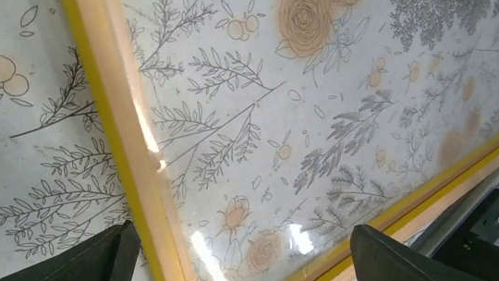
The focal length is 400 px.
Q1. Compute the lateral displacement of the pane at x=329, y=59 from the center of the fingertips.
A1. 5.1 cm right

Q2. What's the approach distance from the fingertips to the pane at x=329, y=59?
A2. about 12.8 cm

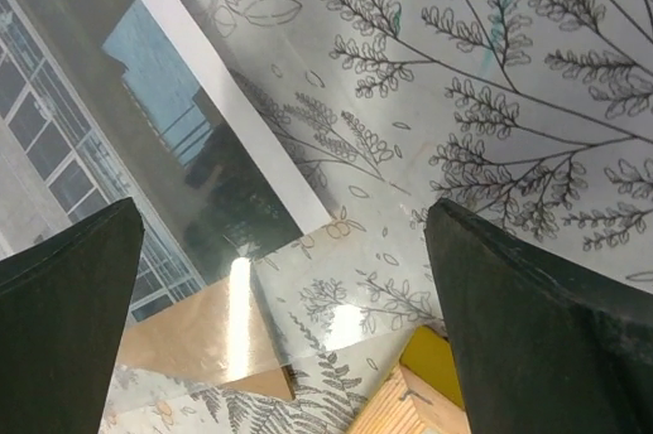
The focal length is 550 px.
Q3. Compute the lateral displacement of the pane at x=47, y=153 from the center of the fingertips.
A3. 10.9 cm left

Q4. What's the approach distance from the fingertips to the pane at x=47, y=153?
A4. about 7.4 cm

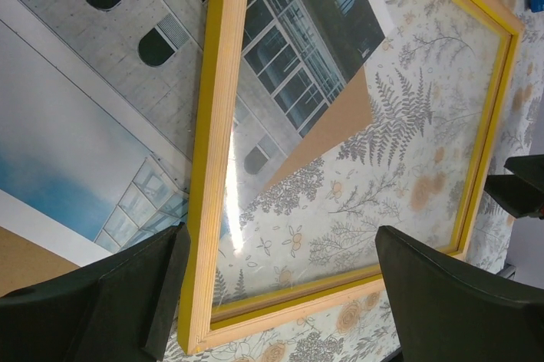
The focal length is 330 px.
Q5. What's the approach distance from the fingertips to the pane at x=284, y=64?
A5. about 13.8 cm

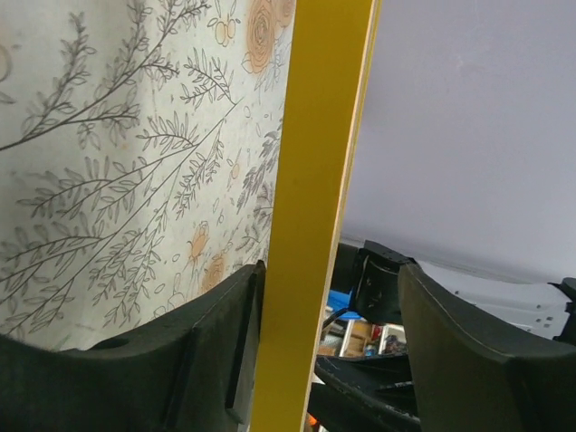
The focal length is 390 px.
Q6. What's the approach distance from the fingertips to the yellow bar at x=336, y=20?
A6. about 1.5 cm

